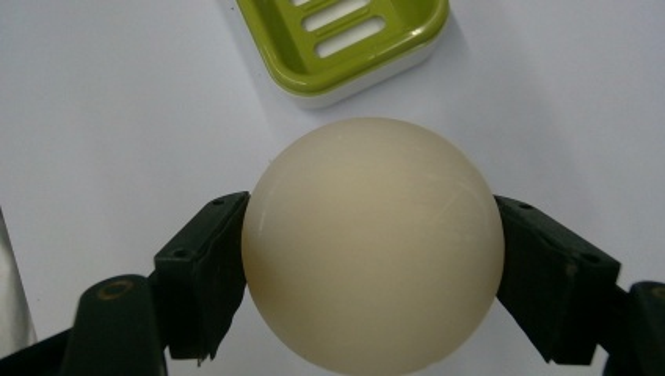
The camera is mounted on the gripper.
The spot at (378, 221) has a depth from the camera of 0.075 meters.
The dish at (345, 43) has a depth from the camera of 0.188 meters.
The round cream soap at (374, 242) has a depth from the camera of 0.075 meters.
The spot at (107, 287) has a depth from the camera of 0.064 meters.
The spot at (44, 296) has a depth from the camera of 0.199 meters.
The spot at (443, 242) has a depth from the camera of 0.076 meters.
